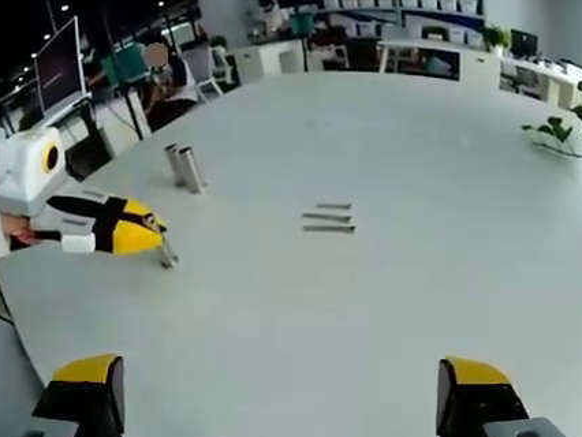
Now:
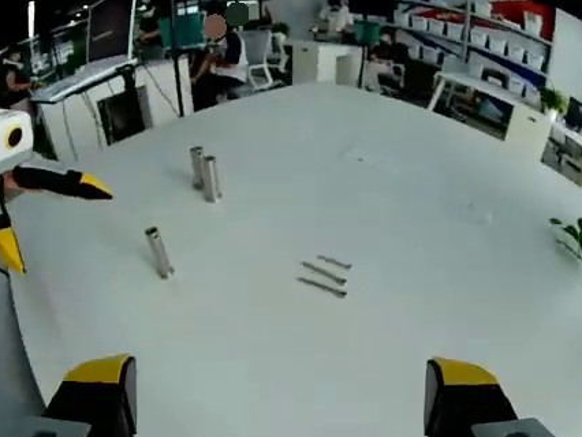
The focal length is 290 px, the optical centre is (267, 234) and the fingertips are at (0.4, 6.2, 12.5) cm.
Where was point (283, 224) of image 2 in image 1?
[273, 190]
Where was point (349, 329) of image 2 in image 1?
[362, 264]
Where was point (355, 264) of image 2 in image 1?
[354, 202]
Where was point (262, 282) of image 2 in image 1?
[269, 241]
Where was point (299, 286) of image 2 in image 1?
[306, 234]
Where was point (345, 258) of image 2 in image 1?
[343, 199]
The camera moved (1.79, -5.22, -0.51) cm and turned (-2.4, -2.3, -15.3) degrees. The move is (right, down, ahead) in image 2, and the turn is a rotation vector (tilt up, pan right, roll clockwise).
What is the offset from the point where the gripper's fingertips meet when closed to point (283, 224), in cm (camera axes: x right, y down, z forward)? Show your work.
In image 1: (273, 190)
Lens distortion: small
Corrected for the turn = (273, 190) rotated by (2.4, 2.3, 15.3) degrees = (298, 182)
Disparity in y = 182 − 224 = -42 px
Pixels from centre = 182 − 234 = -52 px
Depth = (focal length × move down − pixels from centre × move ahead) / disparity = (290 × (-5.22) − (-52) × (-0.51)) / (-42) = (-1513.8 − 26.52) / (-42) = -1540.32 / (-42) = 36.7 cm
Right of the camera = (x − centre x) × depth / focal length = (283 − 267) × 36.7 / 290 = 2.0 cm
Down from the camera = (y − centre y) × depth / focal length = (224 − 234) × 36.7 / 290 = -1.3 cm
From the fingertips = (right, down, depth) − fingertips = (2.0, -1.3, 36.7) − (0.4, 6.2, 12.5) = (1.6, -7.5, 24.2) cm
Between the fingers? no
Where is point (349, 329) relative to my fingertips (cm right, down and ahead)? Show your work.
In image 1: (362, 264)
Lens distortion: too large to triangulate
Depth ≈ 25.3 cm
Right of the camera ≈ 7.7 cm
Down from the camera ≈ 9.0 cm
From the fingertips = (right, down, depth) − fingertips = (7.7, 9.0, 25.3) − (0.4, 6.2, 12.5) = (7.3, 2.8, 12.8) cm
Between the fingers? no
